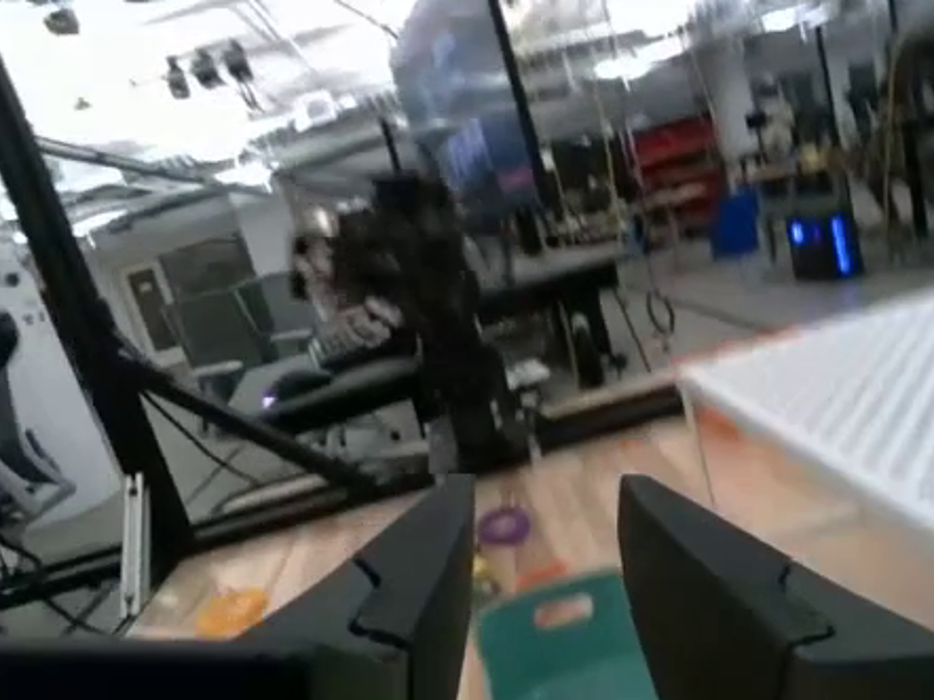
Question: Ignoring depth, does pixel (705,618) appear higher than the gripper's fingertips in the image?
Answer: No.

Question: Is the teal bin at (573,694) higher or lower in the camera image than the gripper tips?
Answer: Lower.

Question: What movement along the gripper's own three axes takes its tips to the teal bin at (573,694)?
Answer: 3.8 centimetres right / 23.4 centimetres down / 19.6 centimetres forward.

